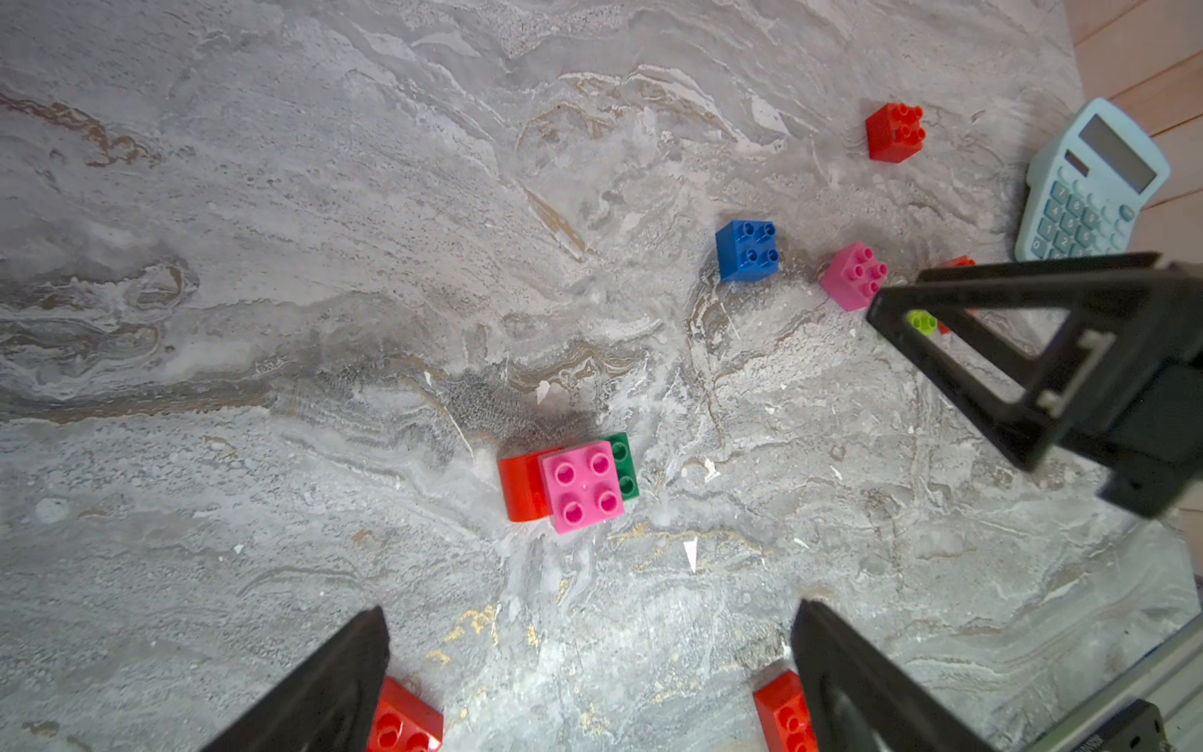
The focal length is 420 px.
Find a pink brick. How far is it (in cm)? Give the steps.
Pixel: (578, 471)
Opposite edges: (547, 496), (617, 478)
Size in pixels = √((617 − 547)² + (496 − 478)²) = 72 px
Physical size ≈ 3.2 cm
Depth = focal length × physical size / size in pixels = 420 × 3.2 / 72 = 18.7 cm
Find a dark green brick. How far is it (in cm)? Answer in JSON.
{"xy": [628, 465], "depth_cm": 21.2}
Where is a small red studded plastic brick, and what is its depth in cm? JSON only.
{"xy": [896, 131], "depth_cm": 31.4}
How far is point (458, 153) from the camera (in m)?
0.238
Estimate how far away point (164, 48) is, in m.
0.202
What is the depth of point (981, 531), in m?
0.334
